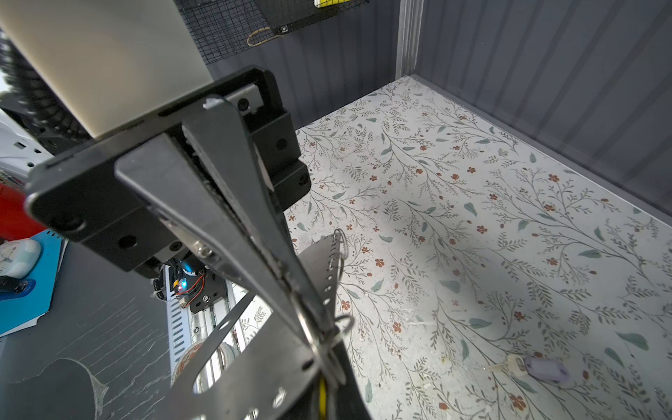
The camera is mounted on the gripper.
L/R offset to the yellow key at 322,398 from the tips, in cm?
left by 0.1 centimetres
How far forward along the tool axis does the lilac key at 545,369 sit relative to the gripper's fingertips?
(1) 19.5 centimetres
(2) 13.0 centimetres
(2)
Determine the left-right offset of the lilac key at 545,369 from the fingertips.
(1) right by 29.2 centimetres
(2) left by 29.2 centimetres
(1)
